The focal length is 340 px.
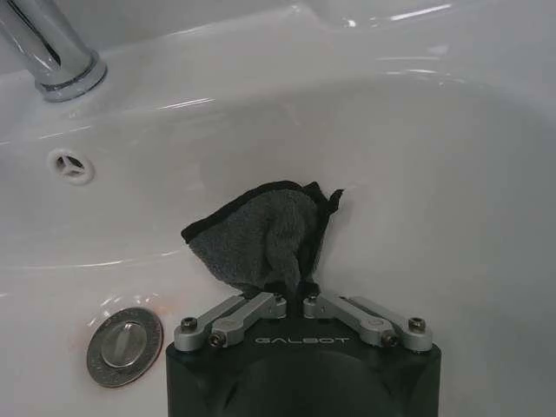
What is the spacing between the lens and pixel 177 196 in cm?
25.8

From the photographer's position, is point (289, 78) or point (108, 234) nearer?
point (289, 78)

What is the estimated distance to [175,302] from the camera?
27.6 centimetres

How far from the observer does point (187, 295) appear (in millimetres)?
276

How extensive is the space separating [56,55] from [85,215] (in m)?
0.12

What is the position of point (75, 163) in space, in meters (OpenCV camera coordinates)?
(-0.142, -0.033, 0.243)

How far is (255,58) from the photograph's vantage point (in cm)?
21.8

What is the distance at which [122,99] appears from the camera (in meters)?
0.23

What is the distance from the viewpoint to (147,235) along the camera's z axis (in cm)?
28.1

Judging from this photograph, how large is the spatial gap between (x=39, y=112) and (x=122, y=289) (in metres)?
0.15

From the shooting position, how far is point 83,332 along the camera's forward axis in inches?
11.00

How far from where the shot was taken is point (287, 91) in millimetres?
204

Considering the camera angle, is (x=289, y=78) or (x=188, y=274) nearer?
(x=289, y=78)

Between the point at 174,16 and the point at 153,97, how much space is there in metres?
0.07

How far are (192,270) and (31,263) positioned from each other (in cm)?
14.4

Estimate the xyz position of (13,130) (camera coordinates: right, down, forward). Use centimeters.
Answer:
(-18.3, -5.6, 23.9)

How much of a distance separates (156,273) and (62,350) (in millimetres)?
97

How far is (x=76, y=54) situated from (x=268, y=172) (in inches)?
6.32

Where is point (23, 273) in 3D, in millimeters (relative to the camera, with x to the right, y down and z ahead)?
(-219, 56, 298)

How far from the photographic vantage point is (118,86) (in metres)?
0.24
